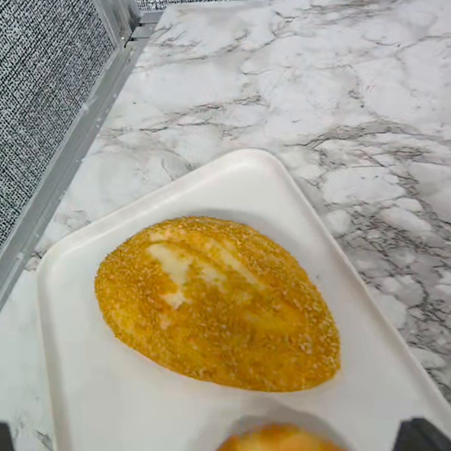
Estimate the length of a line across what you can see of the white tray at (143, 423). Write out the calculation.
Physical size: about 23.3 cm
Edges: (50, 389), (406, 346)
Size in the image = sqrt((406 - 50)^2 + (389 - 346)^2) = 359 px
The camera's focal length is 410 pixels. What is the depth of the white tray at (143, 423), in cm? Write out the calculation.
Depth = focal length * physical size / size in the image = 410 * 23.3 / 359 = 26.6 cm
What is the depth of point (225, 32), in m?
0.46
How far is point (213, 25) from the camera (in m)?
0.47
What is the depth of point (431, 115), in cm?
33.1
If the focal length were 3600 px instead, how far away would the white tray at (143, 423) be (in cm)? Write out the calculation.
Depth = focal length * physical size / size in the image = 3600 * 23.3 / 359 = 233.6 cm
